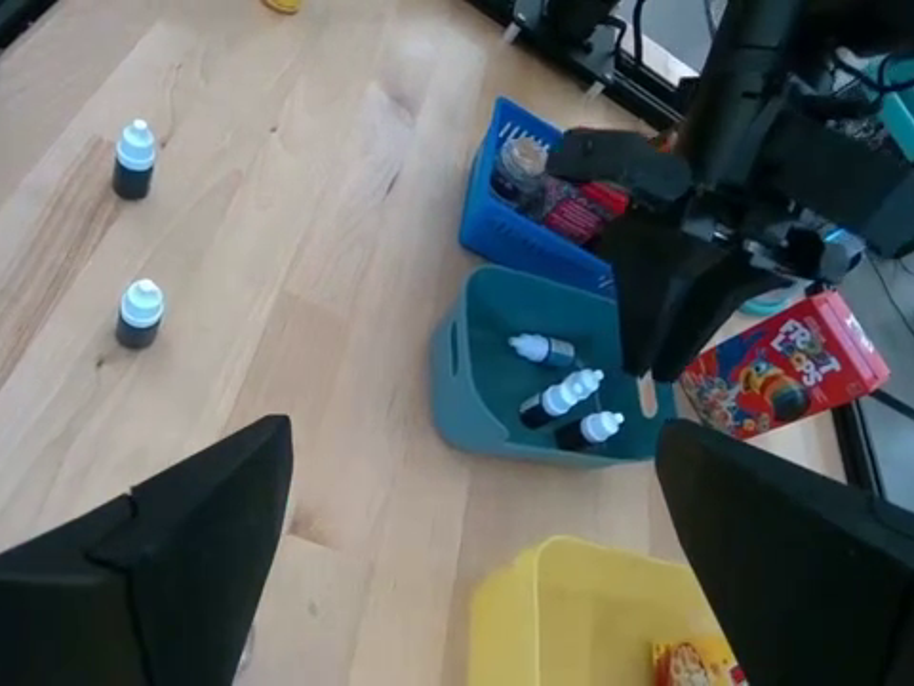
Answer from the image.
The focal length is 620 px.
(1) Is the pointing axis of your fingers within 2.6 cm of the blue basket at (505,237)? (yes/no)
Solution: No
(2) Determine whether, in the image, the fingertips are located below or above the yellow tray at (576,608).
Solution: Above
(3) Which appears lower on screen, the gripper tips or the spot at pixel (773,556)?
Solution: The spot at pixel (773,556)
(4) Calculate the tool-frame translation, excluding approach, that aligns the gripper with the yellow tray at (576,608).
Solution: 7.7 cm to the right, 21.5 cm down
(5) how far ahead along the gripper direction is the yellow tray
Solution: About 18.4 cm
